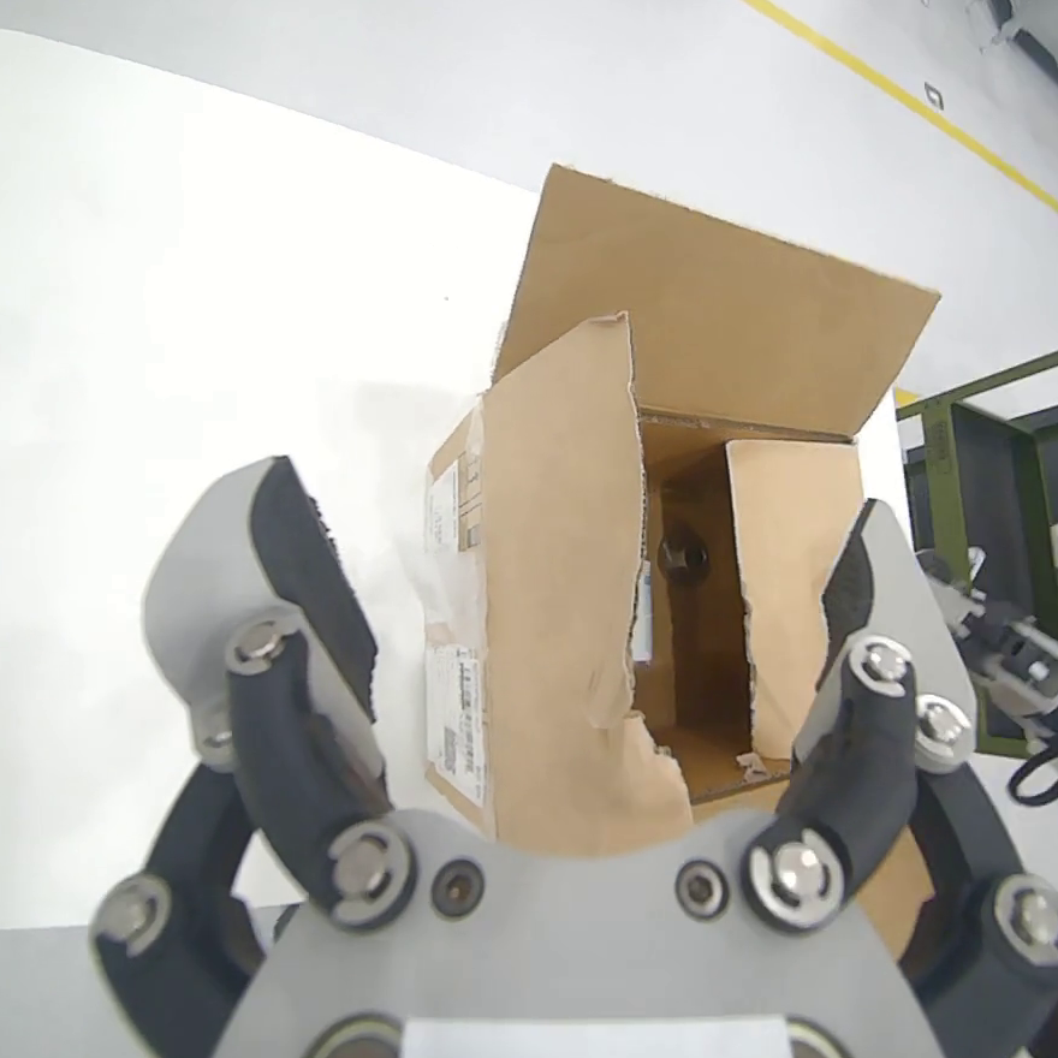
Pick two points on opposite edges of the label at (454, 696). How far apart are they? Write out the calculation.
Real span ≈ 8.5 cm
Edges: (453, 645), (457, 790)
Span in pixels = √((457 - 453)² + (790 - 645)²) = 145 px
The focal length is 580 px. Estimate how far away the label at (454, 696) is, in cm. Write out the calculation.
Distance = focal length × real span / span in pixels = 580 × 8.5 / 145 = 34.0 cm
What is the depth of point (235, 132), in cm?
44.3
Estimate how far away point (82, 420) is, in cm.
36.0
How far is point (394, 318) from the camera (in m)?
0.474
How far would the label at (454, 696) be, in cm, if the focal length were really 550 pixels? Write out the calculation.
Distance = focal length × real span / span in pixels = 550 × 8.5 / 145 = 32.2 cm
